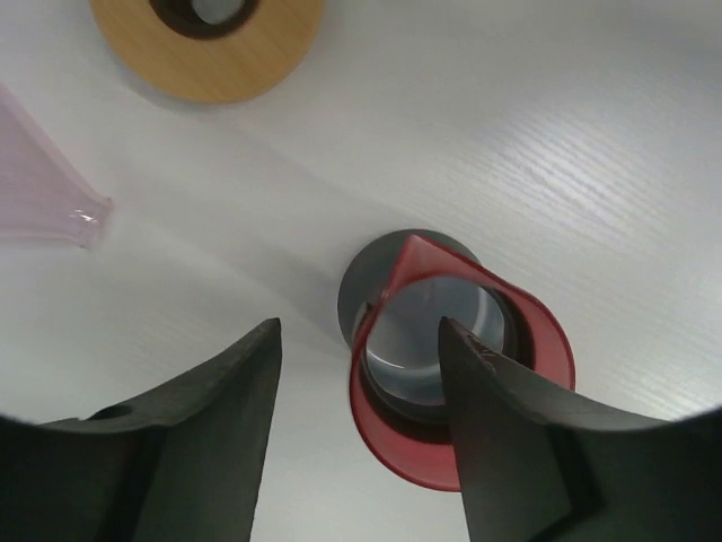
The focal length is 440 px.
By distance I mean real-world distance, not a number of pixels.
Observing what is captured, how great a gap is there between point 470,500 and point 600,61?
0.25 metres

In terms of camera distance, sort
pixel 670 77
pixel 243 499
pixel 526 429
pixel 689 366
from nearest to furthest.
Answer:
pixel 526 429 → pixel 243 499 → pixel 670 77 → pixel 689 366

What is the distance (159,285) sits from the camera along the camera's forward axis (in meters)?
0.26

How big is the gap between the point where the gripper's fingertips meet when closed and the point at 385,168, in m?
0.13

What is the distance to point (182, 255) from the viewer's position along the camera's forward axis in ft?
0.86

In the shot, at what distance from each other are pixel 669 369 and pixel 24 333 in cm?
40.1

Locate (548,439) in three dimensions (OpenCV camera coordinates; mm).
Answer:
(26, 23, 62)

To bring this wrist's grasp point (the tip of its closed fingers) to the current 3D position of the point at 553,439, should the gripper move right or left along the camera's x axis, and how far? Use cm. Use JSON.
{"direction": "right", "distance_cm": 2.8}

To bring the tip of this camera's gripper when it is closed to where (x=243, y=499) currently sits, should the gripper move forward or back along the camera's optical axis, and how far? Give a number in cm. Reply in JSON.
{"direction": "back", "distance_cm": 4.9}

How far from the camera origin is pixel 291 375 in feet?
0.89

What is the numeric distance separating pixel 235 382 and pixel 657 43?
29.5 centimetres

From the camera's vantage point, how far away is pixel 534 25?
24.8 cm

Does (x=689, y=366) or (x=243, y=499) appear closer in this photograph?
(x=243, y=499)

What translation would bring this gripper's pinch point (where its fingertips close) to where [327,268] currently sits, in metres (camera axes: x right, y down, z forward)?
(-0.020, -0.021, 0.114)

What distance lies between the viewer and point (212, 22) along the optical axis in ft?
0.80

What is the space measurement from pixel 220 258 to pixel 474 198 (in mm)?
154

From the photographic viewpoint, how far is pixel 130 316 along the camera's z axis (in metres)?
0.27

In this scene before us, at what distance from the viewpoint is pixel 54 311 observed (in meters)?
0.27

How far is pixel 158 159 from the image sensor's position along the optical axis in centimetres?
25.4

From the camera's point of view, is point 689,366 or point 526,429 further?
point 689,366

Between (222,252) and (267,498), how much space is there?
16.1cm

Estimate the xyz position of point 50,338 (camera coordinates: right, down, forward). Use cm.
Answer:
(-19.3, 3.9, 26.7)

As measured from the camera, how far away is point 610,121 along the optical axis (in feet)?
0.84

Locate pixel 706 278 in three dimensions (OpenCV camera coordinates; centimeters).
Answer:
(21.0, 0.2, 26.8)

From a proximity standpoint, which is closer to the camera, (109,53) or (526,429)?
(526,429)

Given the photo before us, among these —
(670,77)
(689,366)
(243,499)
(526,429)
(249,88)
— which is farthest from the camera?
(689,366)

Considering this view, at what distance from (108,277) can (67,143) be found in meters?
0.08
